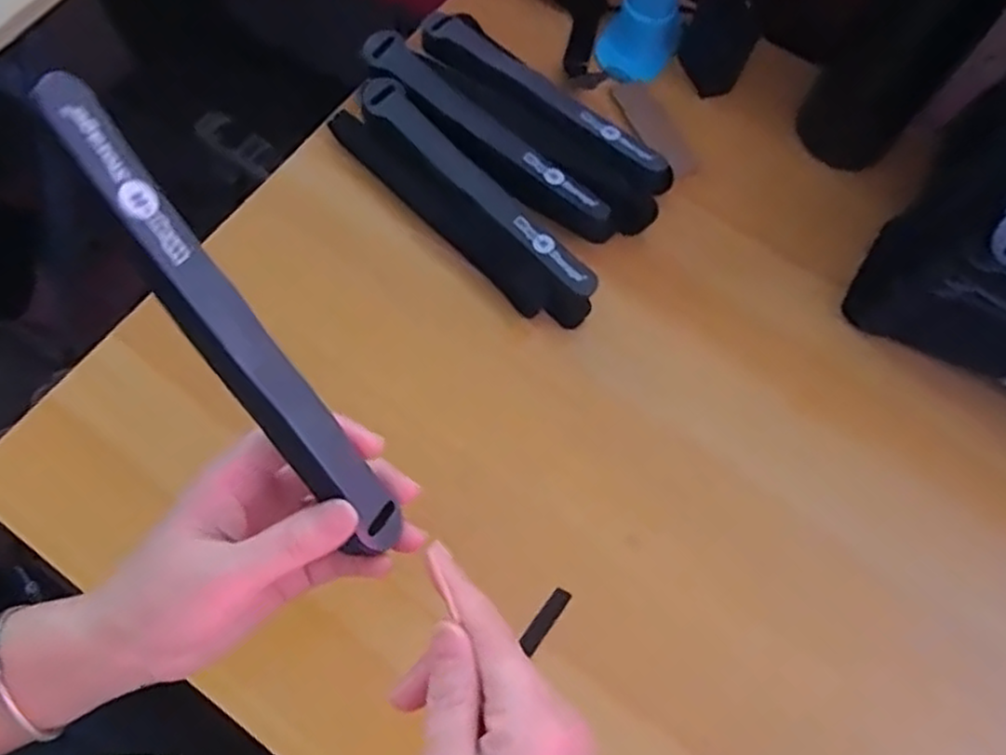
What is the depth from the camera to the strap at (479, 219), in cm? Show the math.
Opposite edges: (358, 96), (586, 318)
Real size across the line of sight ≈ 20.5 cm
Size in the image = √((586 − 358)² + (318 − 96)²) = 318 px
Focal length ≈ 730 px
Distance from the camera = focal length × real size / size in the image = 730 × 20.5 / 318 = 47.1 cm
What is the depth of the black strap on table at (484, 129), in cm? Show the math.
Opposite edges: (366, 43), (608, 240)
Real size across the line of sight ≈ 20.5 cm
Size in the image = √((608 − 366)² + (240 − 43)²) = 312 px
Distance from the camera = focal length × real size / size in the image = 730 × 20.5 / 312 = 48.0 cm
